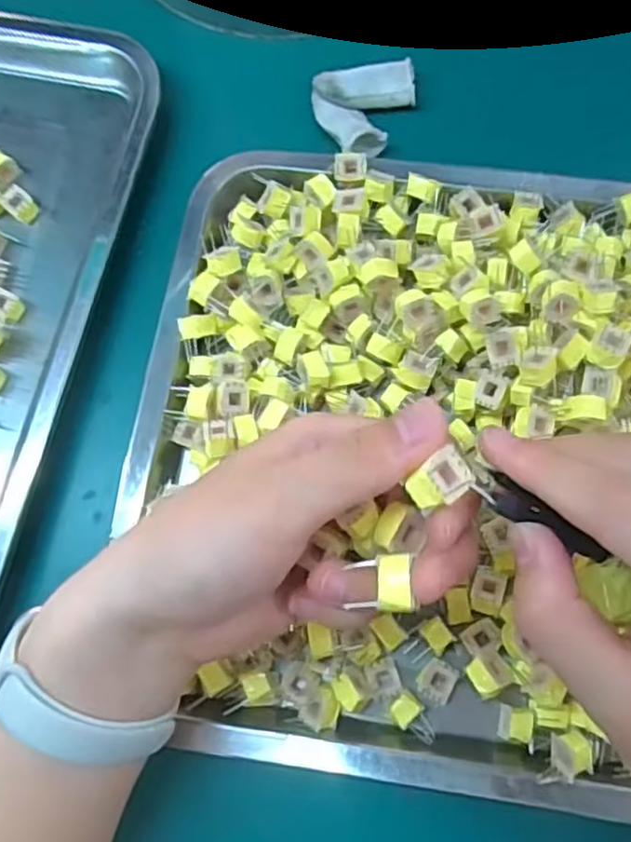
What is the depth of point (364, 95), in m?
0.373
